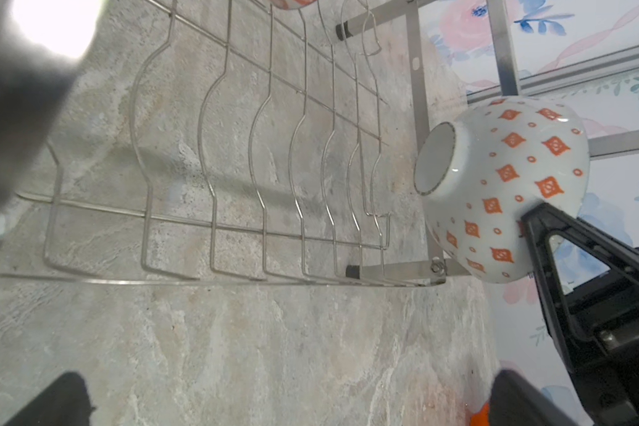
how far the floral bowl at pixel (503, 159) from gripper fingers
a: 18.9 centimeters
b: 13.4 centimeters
a: 18.9 centimeters
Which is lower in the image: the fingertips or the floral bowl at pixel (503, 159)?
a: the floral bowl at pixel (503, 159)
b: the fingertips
b: the fingertips
